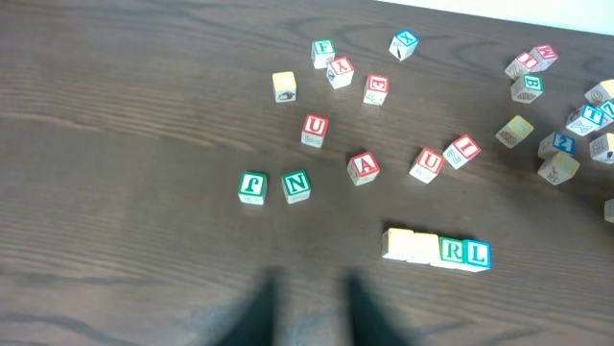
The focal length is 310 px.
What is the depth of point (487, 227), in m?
0.409
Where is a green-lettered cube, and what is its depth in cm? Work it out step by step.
Pixel: (252, 185)
Opposite edges: (250, 203), (255, 172)
Apparent size = sqrt((255 - 250)^2 + (203 - 172)^2) = 31 px
Real size ≈ 3.8 cm
Distance from the camera = focal length * real size / apparent size = 310 * 3.8 / 31 = 38.0 cm
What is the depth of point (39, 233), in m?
0.366
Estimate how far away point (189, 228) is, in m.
0.381
